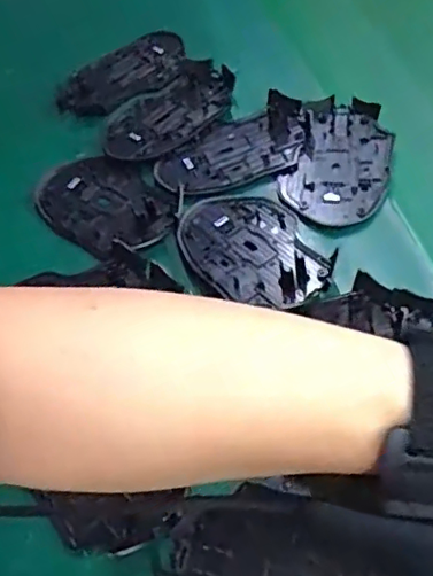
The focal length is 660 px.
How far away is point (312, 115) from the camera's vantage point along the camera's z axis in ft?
1.531

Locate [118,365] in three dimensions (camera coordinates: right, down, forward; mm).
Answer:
(-31, 25, 217)

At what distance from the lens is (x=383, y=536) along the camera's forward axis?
25.6 cm

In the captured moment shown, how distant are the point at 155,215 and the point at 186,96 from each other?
4.71 inches

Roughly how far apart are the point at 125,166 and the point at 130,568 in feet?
0.881

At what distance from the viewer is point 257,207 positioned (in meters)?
0.434

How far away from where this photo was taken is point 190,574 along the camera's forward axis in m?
0.315

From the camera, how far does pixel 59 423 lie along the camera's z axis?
220 millimetres

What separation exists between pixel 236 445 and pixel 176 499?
115mm

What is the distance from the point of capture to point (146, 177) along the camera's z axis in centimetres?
47.0

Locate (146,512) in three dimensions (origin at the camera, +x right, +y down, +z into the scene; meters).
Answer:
(-0.034, 0.110, 0.331)

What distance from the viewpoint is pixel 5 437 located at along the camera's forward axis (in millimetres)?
225

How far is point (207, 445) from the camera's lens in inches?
9.04

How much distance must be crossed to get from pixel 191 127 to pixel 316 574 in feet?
1.034

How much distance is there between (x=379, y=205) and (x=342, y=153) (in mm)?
52

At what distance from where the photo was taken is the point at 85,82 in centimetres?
55.1

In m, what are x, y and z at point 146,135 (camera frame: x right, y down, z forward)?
(-0.052, -0.115, 0.490)
